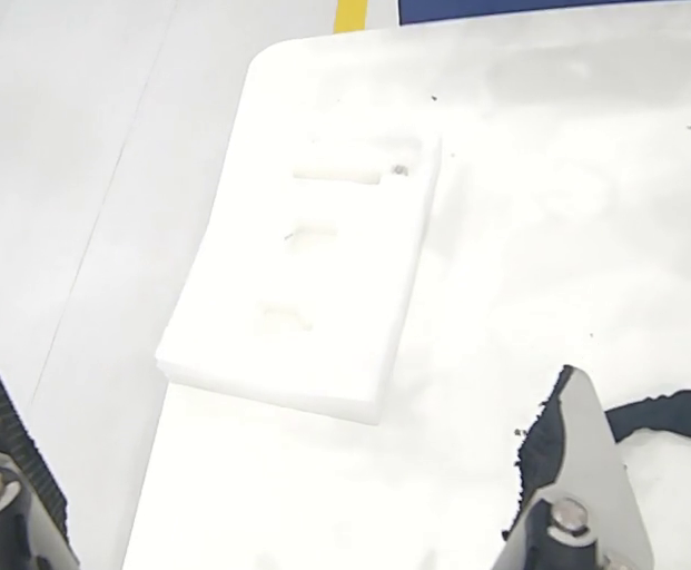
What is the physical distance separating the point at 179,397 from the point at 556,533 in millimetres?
429

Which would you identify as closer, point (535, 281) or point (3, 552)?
point (3, 552)

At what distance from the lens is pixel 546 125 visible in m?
0.59

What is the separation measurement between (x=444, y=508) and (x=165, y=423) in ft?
0.81

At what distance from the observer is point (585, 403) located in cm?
11.1

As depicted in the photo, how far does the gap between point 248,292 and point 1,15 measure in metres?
2.58

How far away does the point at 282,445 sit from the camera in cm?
43.1

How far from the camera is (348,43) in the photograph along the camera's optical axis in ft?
2.37

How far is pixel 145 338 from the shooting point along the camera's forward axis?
122.6 cm

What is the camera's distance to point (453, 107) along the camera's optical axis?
0.63m

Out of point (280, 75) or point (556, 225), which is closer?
point (556, 225)

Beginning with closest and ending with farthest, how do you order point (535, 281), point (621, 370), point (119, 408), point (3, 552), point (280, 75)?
1. point (3, 552)
2. point (621, 370)
3. point (535, 281)
4. point (280, 75)
5. point (119, 408)

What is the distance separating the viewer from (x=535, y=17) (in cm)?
69.4

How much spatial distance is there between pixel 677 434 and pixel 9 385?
1.35 meters

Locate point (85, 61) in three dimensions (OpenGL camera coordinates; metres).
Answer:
(-0.952, 0.822, -1.926)

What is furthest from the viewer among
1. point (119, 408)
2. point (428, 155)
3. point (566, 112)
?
point (119, 408)

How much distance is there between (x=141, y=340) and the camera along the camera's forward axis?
4.019 feet

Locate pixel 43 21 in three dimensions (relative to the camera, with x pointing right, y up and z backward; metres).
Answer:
(-1.241, 1.094, -2.149)

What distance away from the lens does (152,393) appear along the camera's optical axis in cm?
114.4

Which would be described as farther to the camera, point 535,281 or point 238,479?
point 535,281

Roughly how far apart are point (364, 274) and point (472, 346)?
11.1cm

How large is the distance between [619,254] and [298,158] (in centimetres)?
31.9

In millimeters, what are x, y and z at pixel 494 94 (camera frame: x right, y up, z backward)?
(164, 211, -632)
